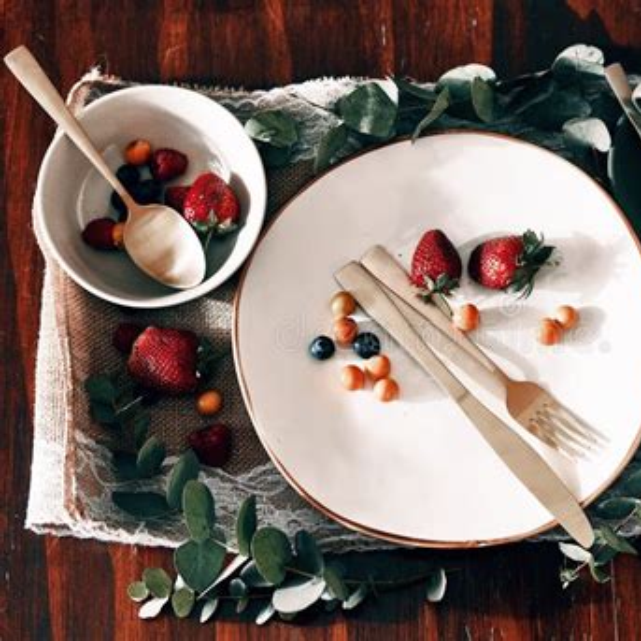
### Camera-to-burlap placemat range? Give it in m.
1.33 meters

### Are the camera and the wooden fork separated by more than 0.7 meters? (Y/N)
Y

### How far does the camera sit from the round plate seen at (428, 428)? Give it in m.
1.32 meters

